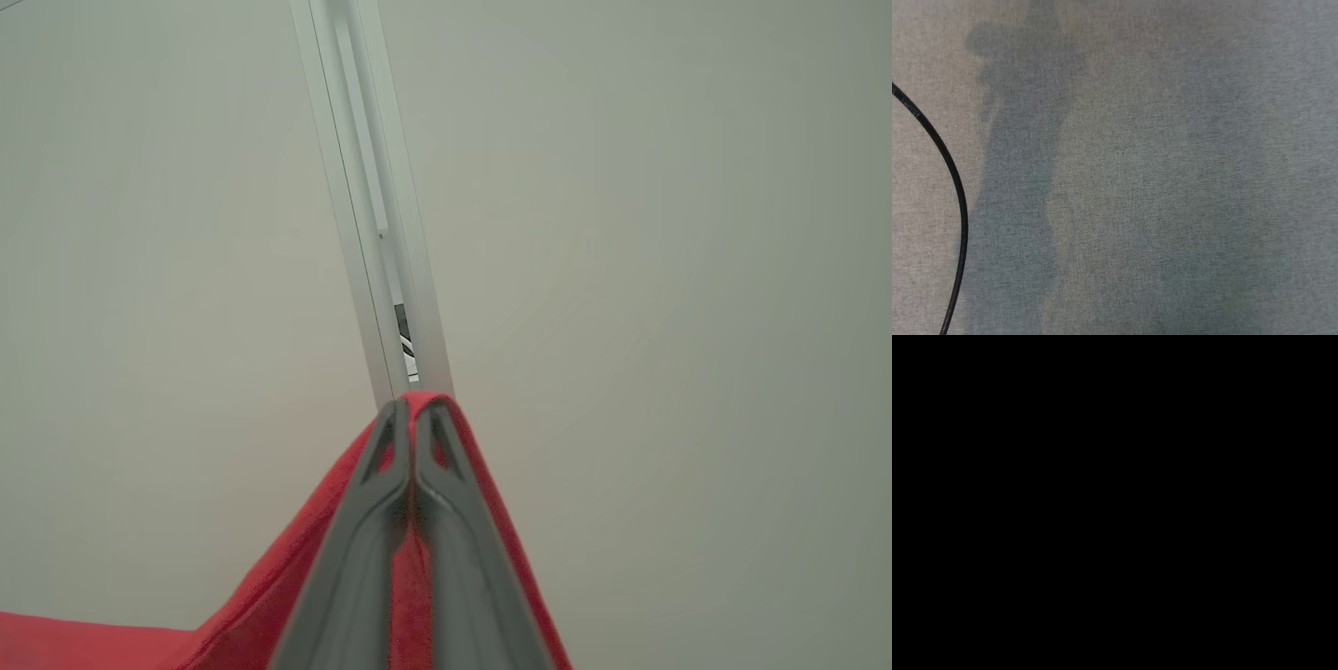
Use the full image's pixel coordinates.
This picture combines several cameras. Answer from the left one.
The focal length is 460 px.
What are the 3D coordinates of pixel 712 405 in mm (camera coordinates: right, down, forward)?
(234, 62, 420)

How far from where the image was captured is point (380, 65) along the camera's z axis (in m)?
0.428

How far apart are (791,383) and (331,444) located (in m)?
0.420

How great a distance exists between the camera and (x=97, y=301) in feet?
1.485

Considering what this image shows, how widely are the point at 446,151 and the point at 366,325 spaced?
0.183 meters

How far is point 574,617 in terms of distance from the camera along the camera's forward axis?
1.434 ft

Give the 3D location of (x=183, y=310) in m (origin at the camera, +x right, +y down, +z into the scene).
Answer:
(-0.273, -0.026, 0.451)

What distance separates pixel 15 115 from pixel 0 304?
209mm

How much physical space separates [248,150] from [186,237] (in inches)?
4.32

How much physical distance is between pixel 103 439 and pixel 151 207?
0.833 ft

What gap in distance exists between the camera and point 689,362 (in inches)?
16.58

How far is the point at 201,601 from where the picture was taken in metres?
0.454

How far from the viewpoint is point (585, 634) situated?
43.6 cm

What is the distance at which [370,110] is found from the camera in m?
0.432

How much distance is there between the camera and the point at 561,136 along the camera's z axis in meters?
0.425

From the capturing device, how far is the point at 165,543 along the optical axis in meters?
0.455

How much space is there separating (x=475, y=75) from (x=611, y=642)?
1.783 feet

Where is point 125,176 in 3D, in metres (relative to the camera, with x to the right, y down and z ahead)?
(-0.333, -0.165, 0.443)
